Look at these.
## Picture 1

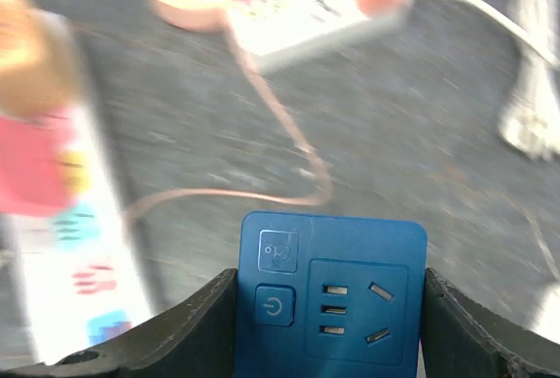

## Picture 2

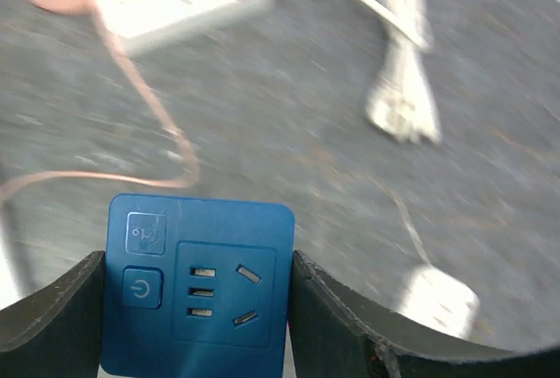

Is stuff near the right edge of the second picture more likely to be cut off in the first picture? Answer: yes
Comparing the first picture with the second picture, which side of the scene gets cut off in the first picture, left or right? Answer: right
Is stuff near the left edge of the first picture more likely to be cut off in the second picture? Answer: yes
